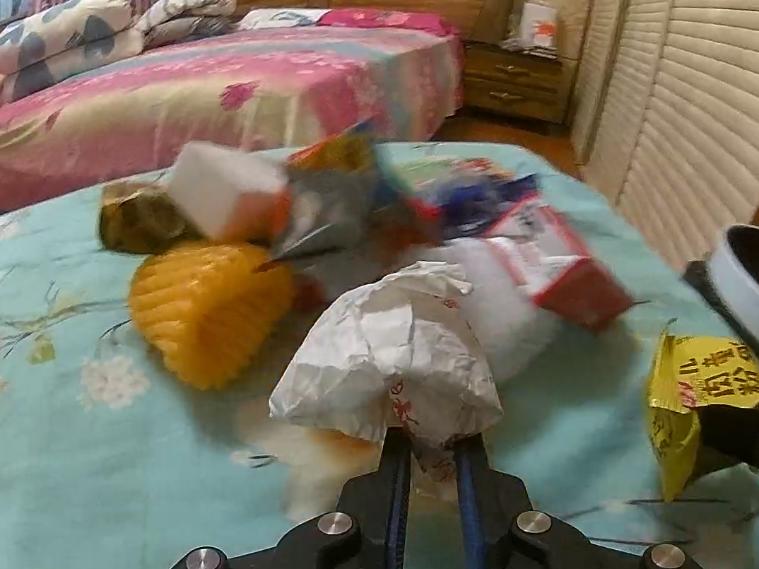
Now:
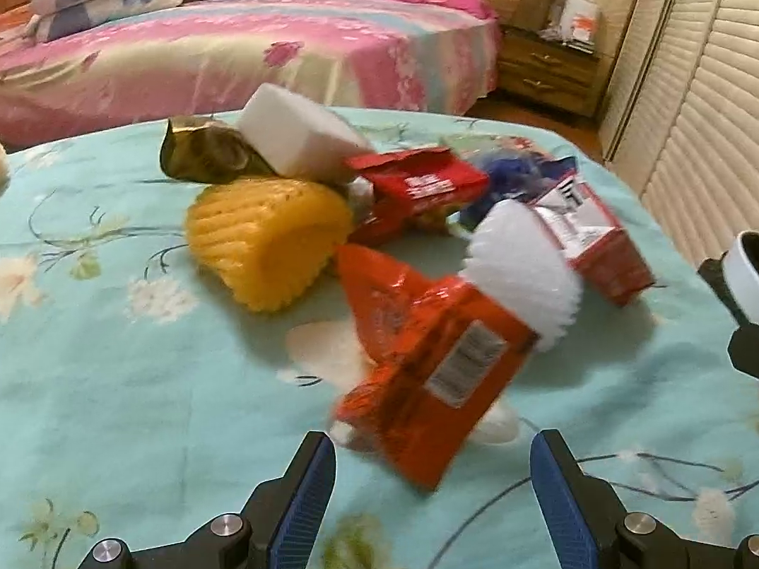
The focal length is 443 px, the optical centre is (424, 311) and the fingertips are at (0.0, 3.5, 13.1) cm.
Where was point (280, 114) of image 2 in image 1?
[206, 176]
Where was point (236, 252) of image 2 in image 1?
[173, 332]
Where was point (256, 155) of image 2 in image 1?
[189, 221]
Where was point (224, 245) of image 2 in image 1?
[162, 324]
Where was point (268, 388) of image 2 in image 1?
[223, 471]
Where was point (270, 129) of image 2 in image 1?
[198, 193]
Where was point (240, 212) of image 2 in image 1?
[175, 286]
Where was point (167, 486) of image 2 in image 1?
out of view
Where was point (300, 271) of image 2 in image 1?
[242, 342]
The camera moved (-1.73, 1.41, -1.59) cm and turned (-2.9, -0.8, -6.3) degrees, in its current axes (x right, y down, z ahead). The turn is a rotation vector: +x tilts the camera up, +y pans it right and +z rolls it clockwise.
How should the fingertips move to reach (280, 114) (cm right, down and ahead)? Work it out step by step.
Match in image 1: (206, 176)
Lens distortion: too large to triangulate
Depth ≈ 18.5 cm
Right of the camera ≈ -6.8 cm
Down from the camera ≈ -9.2 cm
Offset = (right, down, depth) − fingertips = (-6.8, -9.2, 18.5) − (0.0, 3.5, 13.1) = (-6.8, -12.7, 5.4) cm
If I closed now, would that point be between the fingertips? no
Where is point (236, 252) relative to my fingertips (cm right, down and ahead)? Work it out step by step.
Match in image 1: (173, 332)
Lens distortion: too large to triangulate
Depth ≈ 17.4 cm
Right of the camera ≈ -7.9 cm
Down from the camera ≈ -2.5 cm
Offset = (right, down, depth) − fingertips = (-7.9, -2.5, 17.4) − (0.0, 3.5, 13.1) = (-7.9, -6.0, 4.3) cm
If I closed now, would that point be between the fingertips? no
